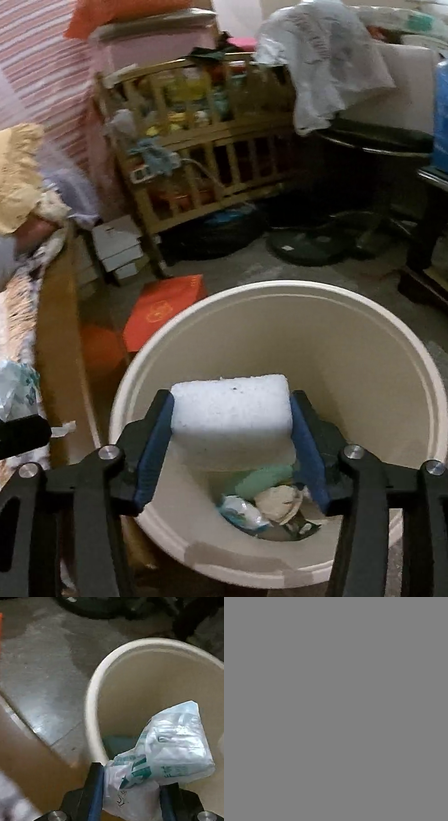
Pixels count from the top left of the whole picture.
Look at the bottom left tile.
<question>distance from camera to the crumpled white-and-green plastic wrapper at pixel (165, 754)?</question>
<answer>Along the camera's viewing axis, the crumpled white-and-green plastic wrapper at pixel (165, 754) is 3.3 inches out.</answer>
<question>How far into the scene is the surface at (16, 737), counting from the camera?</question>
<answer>The surface at (16, 737) has a depth from the camera of 7.3 inches.</answer>
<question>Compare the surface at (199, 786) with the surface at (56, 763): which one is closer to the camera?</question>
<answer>When the surface at (199, 786) and the surface at (56, 763) are compared by distance to the camera, the closer is the surface at (56, 763).</answer>
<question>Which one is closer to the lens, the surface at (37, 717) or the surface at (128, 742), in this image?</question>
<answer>Comparing the surface at (37, 717) and the surface at (128, 742), the smaller distance from the camera belongs to the surface at (128, 742).</answer>
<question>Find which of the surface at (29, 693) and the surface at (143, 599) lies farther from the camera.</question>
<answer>Of the surface at (29, 693) and the surface at (143, 599), the more remote from the camera is the surface at (143, 599).</answer>
